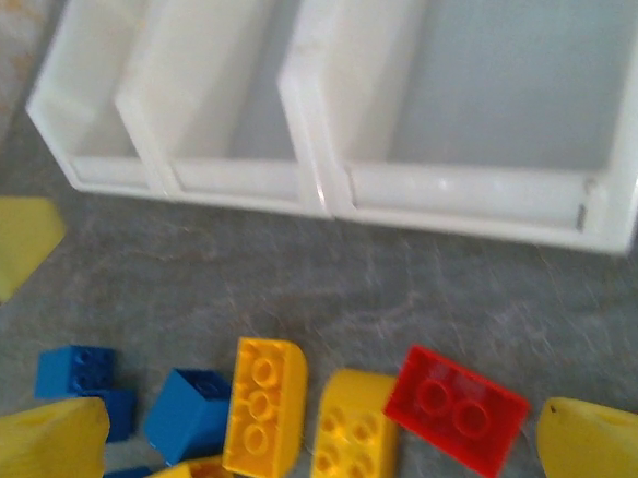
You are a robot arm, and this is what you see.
Is it untrue that the studded red block located at <467, 415> is not left of the blue lego located at <188, 417>?
no
Would pushing the studded red block located at <467, 415> to the right, as seen from the camera, move it toward the blue lego located at <188, 417>?
no
